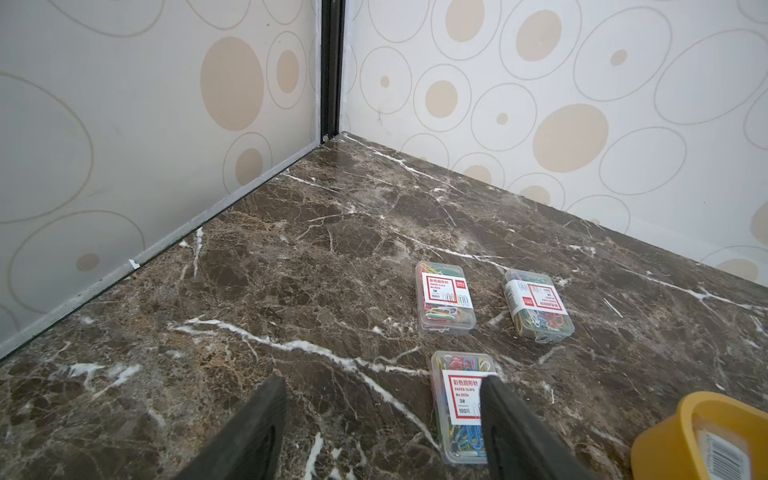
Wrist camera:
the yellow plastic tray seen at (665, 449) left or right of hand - Right
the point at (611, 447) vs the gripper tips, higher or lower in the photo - Lower
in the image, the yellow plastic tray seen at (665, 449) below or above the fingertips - Below
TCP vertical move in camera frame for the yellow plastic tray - Down
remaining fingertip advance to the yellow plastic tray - 1.5 inches
